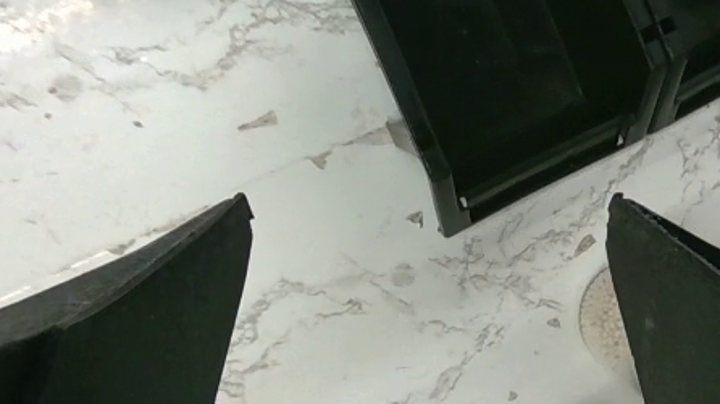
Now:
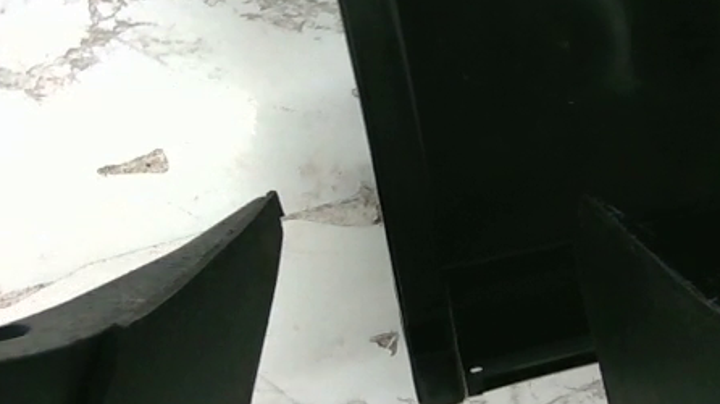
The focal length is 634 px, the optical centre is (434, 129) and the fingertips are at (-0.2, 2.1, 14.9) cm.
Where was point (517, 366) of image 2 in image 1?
[489, 191]
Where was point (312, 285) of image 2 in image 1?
[367, 185]
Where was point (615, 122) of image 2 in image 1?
[510, 66]
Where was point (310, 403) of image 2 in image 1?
[374, 269]
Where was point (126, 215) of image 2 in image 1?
[255, 153]
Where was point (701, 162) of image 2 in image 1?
[565, 82]
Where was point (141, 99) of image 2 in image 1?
[260, 82]
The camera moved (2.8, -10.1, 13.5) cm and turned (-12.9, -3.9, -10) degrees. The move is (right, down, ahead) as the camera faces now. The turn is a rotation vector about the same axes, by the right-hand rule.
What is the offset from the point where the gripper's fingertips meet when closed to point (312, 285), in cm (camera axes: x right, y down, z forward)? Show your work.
Same point in image 1: (367, 185)
Lens distortion: small
Without the rotation = (367, 185) rotated by (12.9, 3.9, 10) degrees = (414, 34)
Disparity in y = 34 − 285 = -251 px
Pixels from centre = 34 − 129 = -95 px
Depth = (focal length × move down − pixels from centre × move ahead) / disparity = (634 × (-10.1) − (-95) × 13.5) / (-251) = (-6403.4 − (-1282.5)) / (-251) = -5120.9 / (-251) = 20.4 cm
Right of the camera = (x − centre x) × depth / focal length = (312 − 434) × 20.4 / 634 = -3.9 cm
Down from the camera = (y − centre y) × depth / focal length = (285 − 129) × 20.4 / 634 = 5.0 cm
Offset = (right, down, depth) − fingertips = (-3.9, 5.0, 20.4) − (-0.2, 2.1, 14.9) = (-3.7, 2.9, 5.5) cm
Would the fingertips close on that exact spot? no
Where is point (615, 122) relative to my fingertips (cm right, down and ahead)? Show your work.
Same point in image 1: (510, 66)
Lens distortion: small
Without the rotation = (510, 66) rotated by (12.9, 3.9, 10) degrees = (582, -66)
Disparity in y = -66 − 122 = -188 px
Pixels from centre = -66 − 129 = -195 px
Depth = (focal length × move down − pixels from centre × move ahead) / disparity = (634 × (-10.1) − (-195) × 13.5) / (-188) = (-6403.4 − (-2632.5)) / (-188) = -3770.9 / (-188) = 20.1 cm
Right of the camera = (x − centre x) × depth / focal length = (615 − 434) × 20.1 / 634 = 5.7 cm
Down from the camera = (y − centre y) × depth / focal length = (122 − 129) × 20.1 / 634 = -0.2 cm
Offset = (right, down, depth) − fingertips = (5.7, -0.2, 20.1) − (-0.2, 2.1, 14.9) = (5.9, -2.3, 5.2) cm
Would the fingertips close on that exact spot? no
